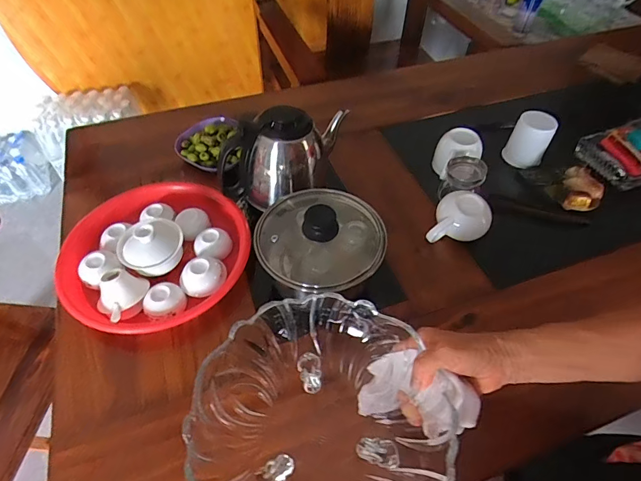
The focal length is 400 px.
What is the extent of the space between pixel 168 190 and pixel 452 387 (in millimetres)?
493

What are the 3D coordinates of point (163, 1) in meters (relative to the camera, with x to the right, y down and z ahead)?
(-0.540, -0.820, 1.385)

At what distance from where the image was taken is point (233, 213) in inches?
23.94

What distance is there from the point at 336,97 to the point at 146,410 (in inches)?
25.10

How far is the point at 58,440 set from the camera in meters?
0.440

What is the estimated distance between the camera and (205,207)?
625mm

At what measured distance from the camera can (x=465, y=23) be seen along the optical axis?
1.322 m

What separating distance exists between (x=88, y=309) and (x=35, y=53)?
1349 millimetres

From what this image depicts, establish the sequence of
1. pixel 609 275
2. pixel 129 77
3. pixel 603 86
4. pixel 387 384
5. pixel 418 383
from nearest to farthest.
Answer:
pixel 418 383 → pixel 387 384 → pixel 609 275 → pixel 603 86 → pixel 129 77

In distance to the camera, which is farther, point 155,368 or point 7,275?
point 7,275

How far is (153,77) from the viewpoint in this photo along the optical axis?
153.8 centimetres

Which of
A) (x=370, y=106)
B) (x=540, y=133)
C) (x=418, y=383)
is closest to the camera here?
(x=418, y=383)

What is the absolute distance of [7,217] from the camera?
1637 mm

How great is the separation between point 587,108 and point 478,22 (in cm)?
58.3

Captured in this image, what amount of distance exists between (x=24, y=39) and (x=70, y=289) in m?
1.303

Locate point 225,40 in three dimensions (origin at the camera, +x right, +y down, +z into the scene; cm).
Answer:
(-35.3, -74.7, 150.7)

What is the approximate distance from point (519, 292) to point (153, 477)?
19.68 inches

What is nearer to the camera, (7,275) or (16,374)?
(16,374)

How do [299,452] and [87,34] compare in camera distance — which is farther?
[87,34]

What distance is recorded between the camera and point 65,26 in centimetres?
137.4

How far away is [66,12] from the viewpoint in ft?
4.421

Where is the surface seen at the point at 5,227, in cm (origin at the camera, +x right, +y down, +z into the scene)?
(-125.1, -5.2, 160.5)

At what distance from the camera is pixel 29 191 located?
161.1 cm
